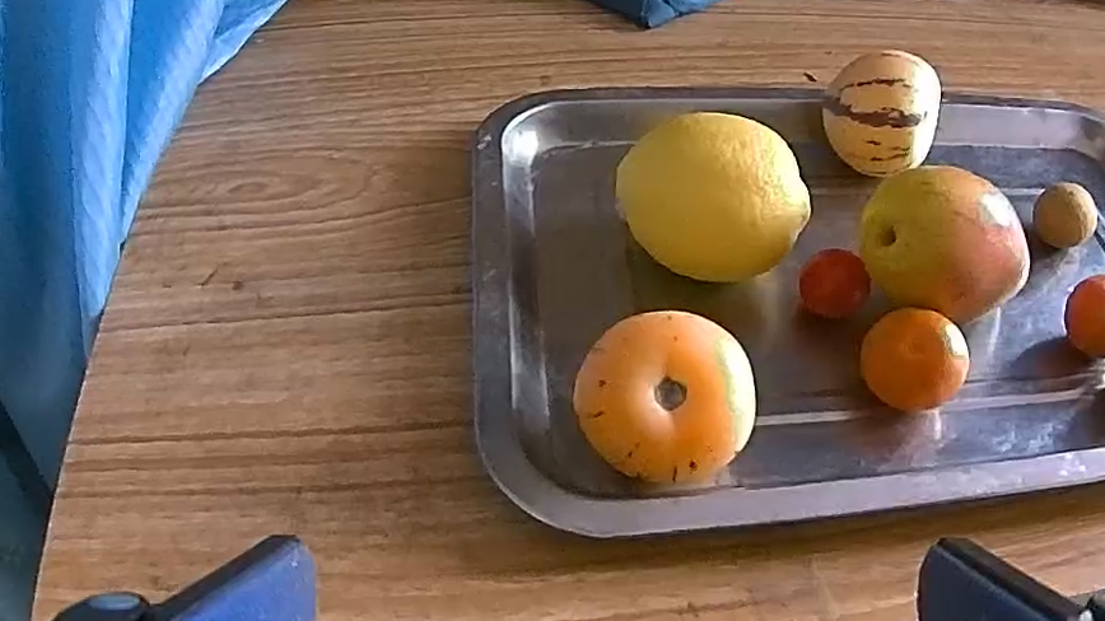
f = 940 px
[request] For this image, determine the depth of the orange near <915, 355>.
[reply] 27 cm
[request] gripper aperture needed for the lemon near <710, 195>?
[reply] 6 cm
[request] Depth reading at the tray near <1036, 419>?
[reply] 28 cm
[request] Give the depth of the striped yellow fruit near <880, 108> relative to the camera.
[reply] 33 cm
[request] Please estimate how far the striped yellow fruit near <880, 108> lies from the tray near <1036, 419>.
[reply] 13 cm
